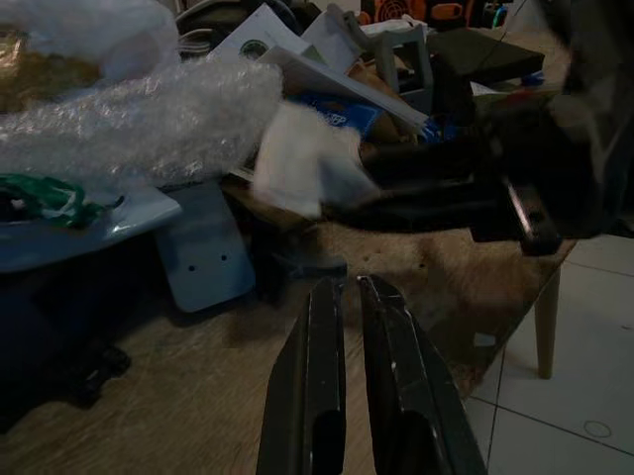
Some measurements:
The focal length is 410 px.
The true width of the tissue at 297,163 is 5.8 centimetres.
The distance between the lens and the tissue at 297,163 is 18.1 centimetres.
